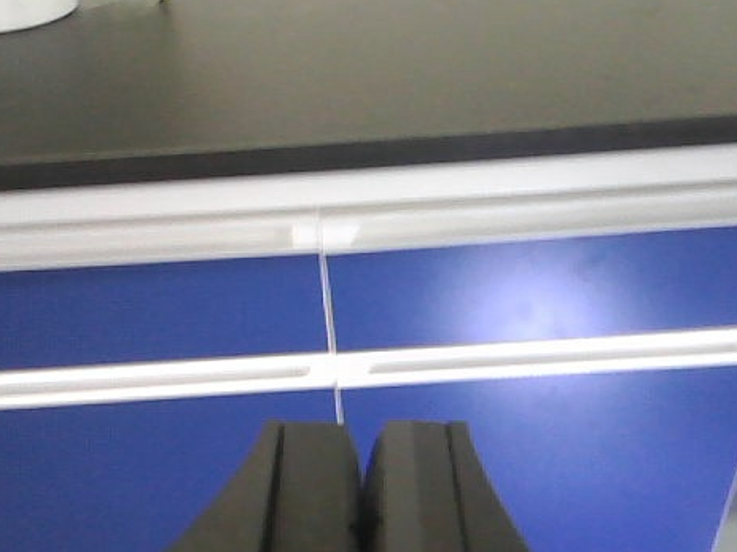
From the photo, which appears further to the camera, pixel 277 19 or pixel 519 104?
pixel 277 19

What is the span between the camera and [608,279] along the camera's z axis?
2.053ft

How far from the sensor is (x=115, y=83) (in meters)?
0.622

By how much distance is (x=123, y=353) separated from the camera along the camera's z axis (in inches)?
25.21

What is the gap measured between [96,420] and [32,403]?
5.3 cm

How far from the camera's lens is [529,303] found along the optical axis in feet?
2.084

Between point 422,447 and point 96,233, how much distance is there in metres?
0.489

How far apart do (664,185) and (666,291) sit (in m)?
0.108

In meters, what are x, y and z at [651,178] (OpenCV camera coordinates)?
(0.196, -0.067, 0.545)

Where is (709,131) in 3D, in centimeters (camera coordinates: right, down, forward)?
(22.1, -9.4, 51.4)

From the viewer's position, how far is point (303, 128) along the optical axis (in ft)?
1.737

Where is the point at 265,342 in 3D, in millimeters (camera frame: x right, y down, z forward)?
(-85, 55, 643)

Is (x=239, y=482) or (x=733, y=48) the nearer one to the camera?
(x=239, y=482)

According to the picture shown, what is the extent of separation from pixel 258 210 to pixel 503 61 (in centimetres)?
22.7

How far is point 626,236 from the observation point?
60.0 cm

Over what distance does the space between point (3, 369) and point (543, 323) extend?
443 millimetres

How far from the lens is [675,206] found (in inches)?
23.07

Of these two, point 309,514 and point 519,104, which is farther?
point 519,104

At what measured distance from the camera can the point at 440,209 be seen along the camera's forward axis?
0.569 m

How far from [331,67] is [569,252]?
0.236 m

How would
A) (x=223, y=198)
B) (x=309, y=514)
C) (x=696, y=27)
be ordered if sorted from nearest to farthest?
(x=309, y=514) → (x=223, y=198) → (x=696, y=27)

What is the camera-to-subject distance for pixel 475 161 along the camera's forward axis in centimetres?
52.0

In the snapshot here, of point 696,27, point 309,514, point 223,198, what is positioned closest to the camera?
point 309,514
